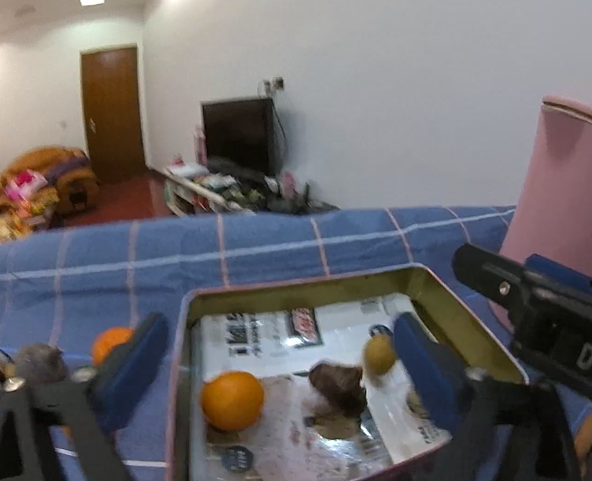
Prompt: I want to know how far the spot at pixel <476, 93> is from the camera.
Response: I'd estimate 74cm.

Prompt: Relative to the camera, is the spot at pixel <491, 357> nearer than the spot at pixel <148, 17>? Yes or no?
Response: yes

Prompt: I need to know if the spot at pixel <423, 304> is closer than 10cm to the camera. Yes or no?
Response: no

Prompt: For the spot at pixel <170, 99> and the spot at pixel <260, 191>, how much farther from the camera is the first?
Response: Close to 114cm.

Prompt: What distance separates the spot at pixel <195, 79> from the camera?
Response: About 210cm.

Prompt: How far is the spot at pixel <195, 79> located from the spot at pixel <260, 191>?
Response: Somewhere around 151cm.

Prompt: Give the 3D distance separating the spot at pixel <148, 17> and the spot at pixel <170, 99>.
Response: I'd say 173cm.

